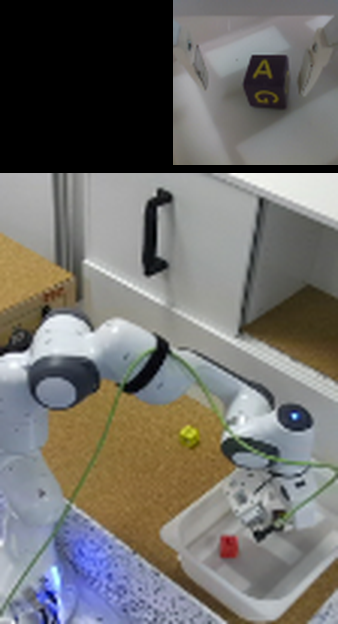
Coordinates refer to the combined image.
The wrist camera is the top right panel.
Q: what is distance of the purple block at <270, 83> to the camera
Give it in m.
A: Roughly 0.140 metres.
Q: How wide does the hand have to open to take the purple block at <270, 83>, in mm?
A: roughly 30 millimetres
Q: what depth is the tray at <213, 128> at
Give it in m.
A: It's about 0.162 metres away.
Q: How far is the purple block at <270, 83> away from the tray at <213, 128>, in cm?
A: 6.0 centimetres
